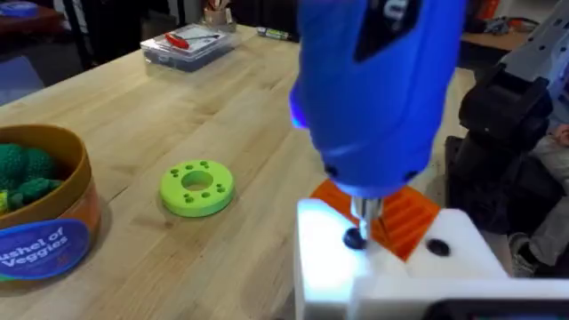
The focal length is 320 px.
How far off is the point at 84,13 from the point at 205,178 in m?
2.459

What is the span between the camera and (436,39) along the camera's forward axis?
79 millimetres

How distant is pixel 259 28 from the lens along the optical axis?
0.972 meters

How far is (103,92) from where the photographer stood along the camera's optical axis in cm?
59.9

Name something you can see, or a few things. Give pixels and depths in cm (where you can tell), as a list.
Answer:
- bucket [66, 178]
- white holder [329, 266]
- screwdriver [382, 89]: 8.5 cm
- dark screw [353, 239]

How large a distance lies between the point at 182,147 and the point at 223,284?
0.238 metres

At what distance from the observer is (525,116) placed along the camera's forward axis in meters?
0.341

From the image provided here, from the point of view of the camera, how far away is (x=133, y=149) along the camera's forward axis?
468 mm

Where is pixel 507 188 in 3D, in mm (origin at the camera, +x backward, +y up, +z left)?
(-410, -31, -285)

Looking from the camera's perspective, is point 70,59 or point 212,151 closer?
point 212,151

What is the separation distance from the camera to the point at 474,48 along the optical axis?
1.653 m

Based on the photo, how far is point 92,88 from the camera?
1.985 ft

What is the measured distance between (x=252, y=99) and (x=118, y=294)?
1.365 ft

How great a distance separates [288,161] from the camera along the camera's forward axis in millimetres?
472

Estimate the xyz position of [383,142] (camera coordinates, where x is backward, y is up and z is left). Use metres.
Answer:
(-0.093, 0.006, -0.029)

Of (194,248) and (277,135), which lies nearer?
(194,248)

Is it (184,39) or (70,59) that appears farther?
(70,59)

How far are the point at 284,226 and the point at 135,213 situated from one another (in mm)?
171
